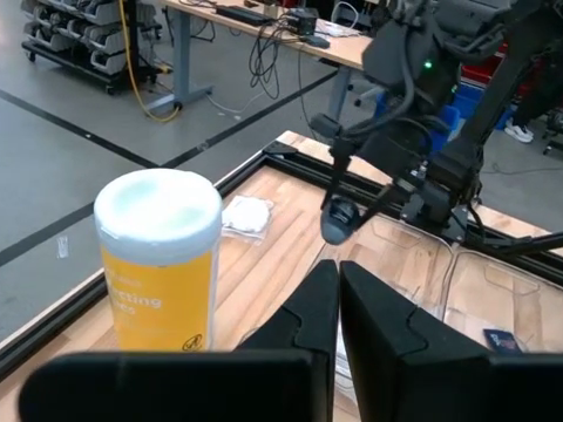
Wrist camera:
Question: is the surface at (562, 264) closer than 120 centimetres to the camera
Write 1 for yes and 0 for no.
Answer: 1

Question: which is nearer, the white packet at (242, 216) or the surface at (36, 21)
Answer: the white packet at (242, 216)

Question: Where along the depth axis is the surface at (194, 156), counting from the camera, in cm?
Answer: 242.6 centimetres

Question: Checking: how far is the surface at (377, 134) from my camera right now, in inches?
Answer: 15.9 inches

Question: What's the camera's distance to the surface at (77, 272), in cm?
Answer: 157.5 centimetres

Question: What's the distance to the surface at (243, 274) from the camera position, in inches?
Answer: 22.3 inches

